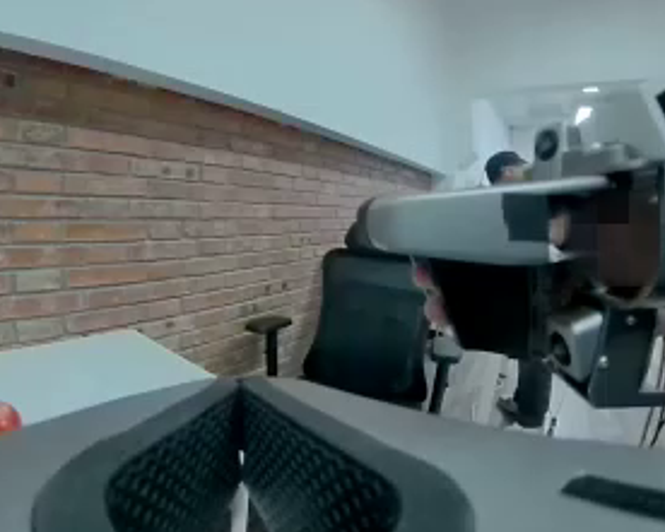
Let me check the distance from pixel (316, 208) to pixel (34, 37). Answer in feet. Just the number.
4.1
Range to pixel (362, 167) in feet? Just the number.
6.3
Answer this for the image: pixel (201, 61) closer to the camera than pixel (340, 275)?
Yep.
Could you estimate how far pixel (316, 208) is from the camera in feet? Just the number.
5.2
Length of the straight line joining pixel (362, 167) and pixel (415, 179) in feet? Just the number.
2.9
Is pixel (34, 37) more remote from the camera than pixel (415, 179)?
Nope.
Give me the depth of pixel (499, 49). Answer in feet. Just the number.
8.7
